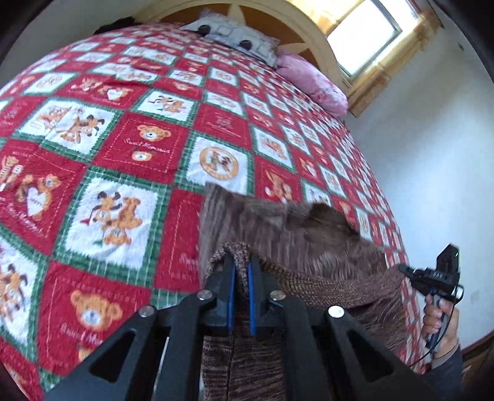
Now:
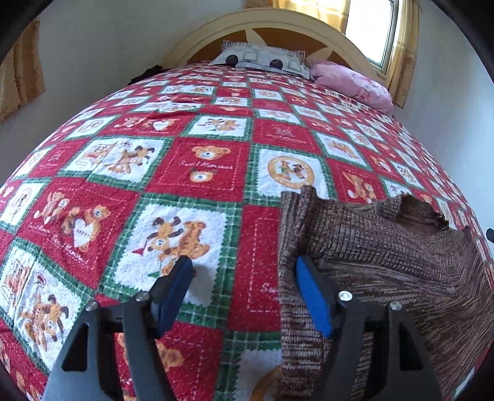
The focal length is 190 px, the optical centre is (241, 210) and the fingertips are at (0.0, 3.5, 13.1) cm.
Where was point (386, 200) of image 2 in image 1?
[297, 204]
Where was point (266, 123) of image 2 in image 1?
[210, 110]
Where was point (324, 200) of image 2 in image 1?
[240, 195]
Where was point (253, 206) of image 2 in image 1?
[180, 190]
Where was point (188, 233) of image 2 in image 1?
[125, 207]
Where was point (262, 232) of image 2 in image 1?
[184, 212]
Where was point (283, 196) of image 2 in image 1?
[208, 185]
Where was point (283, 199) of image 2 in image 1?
[207, 188]
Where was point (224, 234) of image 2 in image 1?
[155, 211]
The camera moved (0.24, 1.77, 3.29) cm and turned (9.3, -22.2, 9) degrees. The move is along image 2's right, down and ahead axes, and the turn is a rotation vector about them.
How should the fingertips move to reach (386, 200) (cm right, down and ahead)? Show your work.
In image 1: (297, 204)
Lens distortion: large, but it has little effect on this depth
With the camera's turn undone = (297, 204) rotated by (-9.3, 22.2, -9) degrees = (394, 220)
Disparity in y = 220 − 200 = 20 px
Pixels from centre = 220 − 210 = 10 px
Depth = (focal length × move down − pixels from centre × move ahead) ÷ disparity = (190 × 1.77 − 10 × 3.29) ÷ 20 = (336.3 − 32.9) ÷ 20 = 303.4 ÷ 20 = 15.2 cm
Right of the camera ≈ 14.9 cm
Down from the camera ≈ -1.0 cm
From the fingertips = (right, down, depth) − fingertips = (14.9, -1.0, 15.2) − (0.0, 3.5, 13.1) = (14.9, -4.5, 2.1) cm
Between the fingers? no
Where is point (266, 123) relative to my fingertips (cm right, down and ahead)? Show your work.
In image 1: (210, 110)
Lens distortion: too large to triangulate
Depth by eye ≈ 27.0 cm
Right of the camera ≈ 4.0 cm
Down from the camera ≈ -13.4 cm
From the fingertips = (right, down, depth) − fingertips = (4.0, -13.4, 27.0) − (0.0, 3.5, 13.1) = (4.0, -16.9, 13.9) cm
Between the fingers? no
